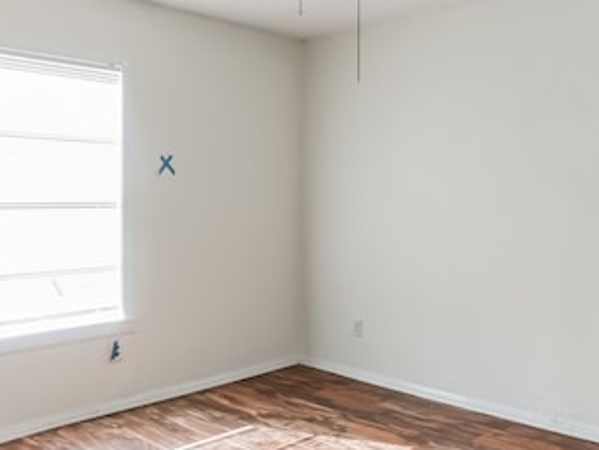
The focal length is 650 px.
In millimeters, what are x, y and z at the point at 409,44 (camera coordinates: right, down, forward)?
(784, -1287, 4475)

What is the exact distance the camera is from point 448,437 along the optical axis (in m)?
3.80

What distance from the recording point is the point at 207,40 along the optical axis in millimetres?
4677

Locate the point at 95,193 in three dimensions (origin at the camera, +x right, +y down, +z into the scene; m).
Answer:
(-1.26, -0.21, 4.23)

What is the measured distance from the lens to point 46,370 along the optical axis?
13.4 feet

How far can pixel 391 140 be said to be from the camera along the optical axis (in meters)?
4.68

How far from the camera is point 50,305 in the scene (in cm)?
409

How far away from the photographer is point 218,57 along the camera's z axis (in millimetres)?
4757

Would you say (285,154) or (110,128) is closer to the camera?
(110,128)

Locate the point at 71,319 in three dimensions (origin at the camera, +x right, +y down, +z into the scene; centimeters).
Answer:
(-136, 55, 420)

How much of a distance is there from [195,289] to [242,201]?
74 cm

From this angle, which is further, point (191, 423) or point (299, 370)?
point (299, 370)

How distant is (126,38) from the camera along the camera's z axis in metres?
4.25

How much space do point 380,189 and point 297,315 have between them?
1.33m

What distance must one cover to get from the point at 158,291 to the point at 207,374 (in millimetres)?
743

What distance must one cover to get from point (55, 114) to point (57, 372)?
152 cm

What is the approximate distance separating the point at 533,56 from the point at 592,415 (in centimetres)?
212

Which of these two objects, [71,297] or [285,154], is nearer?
[71,297]

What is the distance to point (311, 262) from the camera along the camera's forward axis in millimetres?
5385

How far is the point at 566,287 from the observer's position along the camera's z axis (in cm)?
375

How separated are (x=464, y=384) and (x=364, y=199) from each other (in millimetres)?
1490
